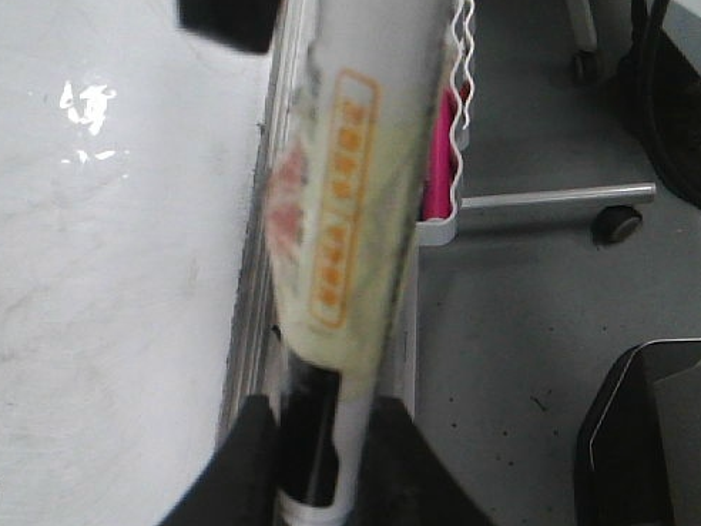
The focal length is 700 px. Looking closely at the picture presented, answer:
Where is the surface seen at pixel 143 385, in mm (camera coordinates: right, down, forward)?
(-59, 35, 198)

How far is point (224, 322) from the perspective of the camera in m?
0.218

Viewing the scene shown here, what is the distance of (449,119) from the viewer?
1.433ft

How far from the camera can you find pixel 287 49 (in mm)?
273

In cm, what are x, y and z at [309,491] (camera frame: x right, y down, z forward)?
(-0.6, 3.3, 10.3)

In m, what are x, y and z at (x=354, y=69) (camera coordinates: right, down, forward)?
(0.000, -0.020, 0.074)

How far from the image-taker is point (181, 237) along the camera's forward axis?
0.725 ft

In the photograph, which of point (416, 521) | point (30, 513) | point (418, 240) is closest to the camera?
point (416, 521)

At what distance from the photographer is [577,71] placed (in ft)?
4.157

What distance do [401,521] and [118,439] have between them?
0.131 meters

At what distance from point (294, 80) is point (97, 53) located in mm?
73

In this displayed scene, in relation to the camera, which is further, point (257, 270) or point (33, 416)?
point (257, 270)

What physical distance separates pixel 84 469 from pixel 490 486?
0.938 meters

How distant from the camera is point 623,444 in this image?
949mm

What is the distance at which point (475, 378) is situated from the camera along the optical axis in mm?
1108

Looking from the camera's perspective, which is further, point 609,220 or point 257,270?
point 609,220

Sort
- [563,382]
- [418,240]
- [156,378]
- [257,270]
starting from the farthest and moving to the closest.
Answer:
[563,382]
[418,240]
[257,270]
[156,378]

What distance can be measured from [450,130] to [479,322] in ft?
2.462

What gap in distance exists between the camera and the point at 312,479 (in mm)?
102

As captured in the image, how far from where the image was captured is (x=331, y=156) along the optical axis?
7.9cm

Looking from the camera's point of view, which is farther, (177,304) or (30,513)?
(177,304)

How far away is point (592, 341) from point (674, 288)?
0.505ft

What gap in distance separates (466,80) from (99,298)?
1.106ft
